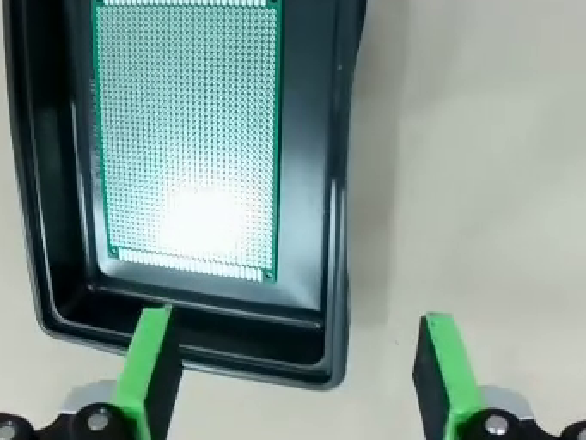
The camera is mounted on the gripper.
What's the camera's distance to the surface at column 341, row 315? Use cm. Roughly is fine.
The surface at column 341, row 315 lies at roughly 23 cm from the camera.
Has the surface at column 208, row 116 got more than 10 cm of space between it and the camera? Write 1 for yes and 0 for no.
1
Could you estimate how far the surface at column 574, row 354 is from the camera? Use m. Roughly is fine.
The surface at column 574, row 354 sits 0.24 m from the camera.
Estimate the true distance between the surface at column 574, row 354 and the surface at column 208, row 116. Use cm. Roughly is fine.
The real-world distance between the surface at column 574, row 354 and the surface at column 208, row 116 is approximately 18 cm.
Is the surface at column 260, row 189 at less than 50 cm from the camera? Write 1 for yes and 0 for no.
1
